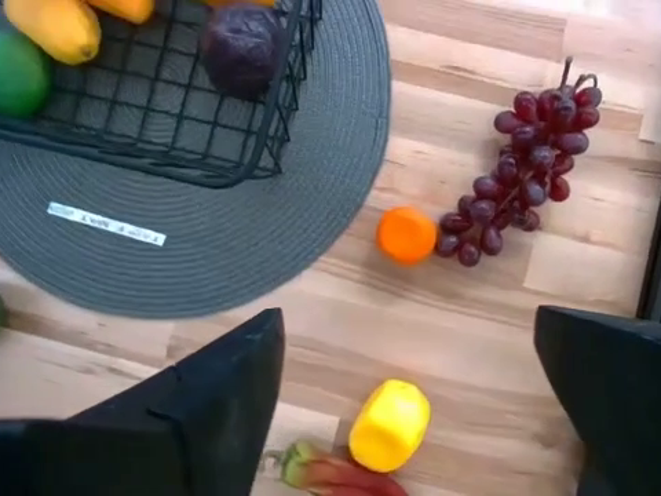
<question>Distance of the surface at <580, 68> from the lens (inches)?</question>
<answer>around 13.3 inches</answer>
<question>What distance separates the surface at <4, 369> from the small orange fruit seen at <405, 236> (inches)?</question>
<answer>around 13.2 inches</answer>
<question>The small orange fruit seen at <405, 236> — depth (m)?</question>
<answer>around 0.319 metres</answer>
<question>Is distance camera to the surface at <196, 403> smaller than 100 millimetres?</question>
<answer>yes</answer>
